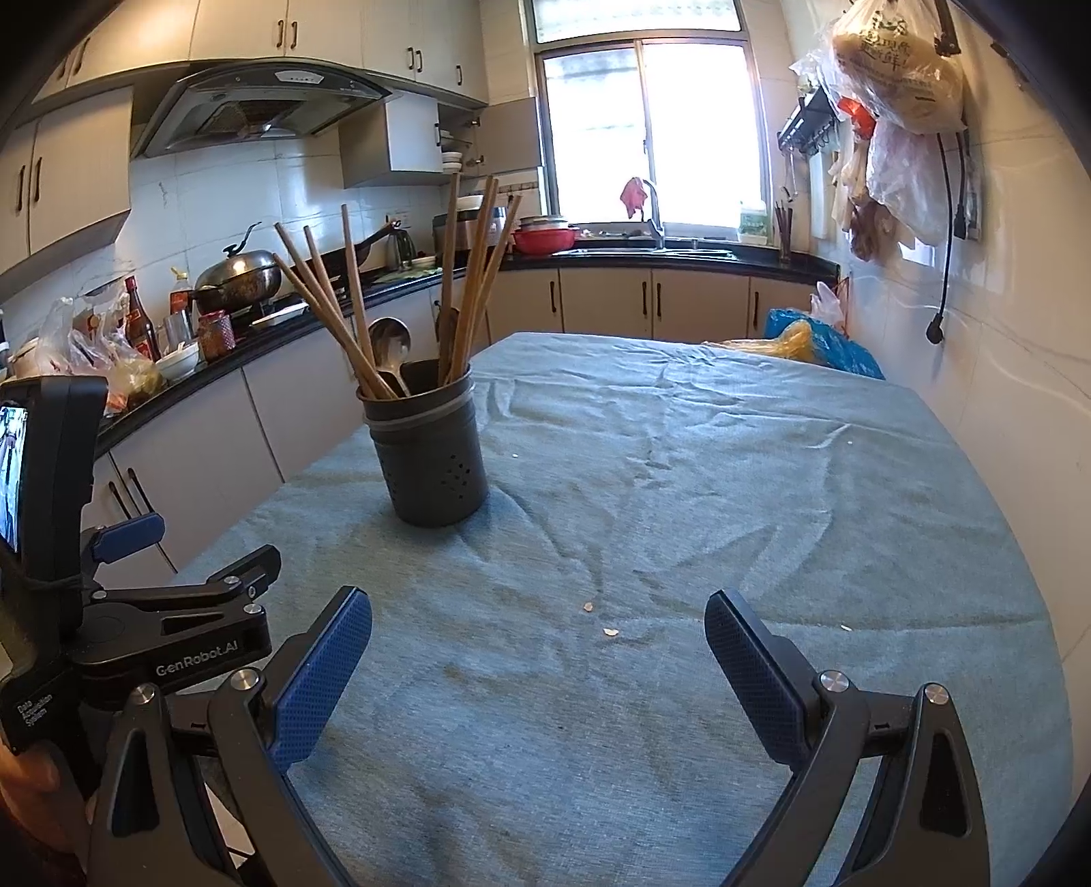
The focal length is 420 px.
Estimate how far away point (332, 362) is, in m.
1.055
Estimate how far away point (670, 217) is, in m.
1.745
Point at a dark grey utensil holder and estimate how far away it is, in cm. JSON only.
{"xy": [426, 435], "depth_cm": 25.5}
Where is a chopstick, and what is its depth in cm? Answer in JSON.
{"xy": [449, 321], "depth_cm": 27.4}
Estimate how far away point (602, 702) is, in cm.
17.3
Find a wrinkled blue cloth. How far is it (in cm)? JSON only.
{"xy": [498, 740], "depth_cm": 15.8}
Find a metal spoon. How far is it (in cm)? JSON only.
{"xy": [388, 333], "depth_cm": 28.0}
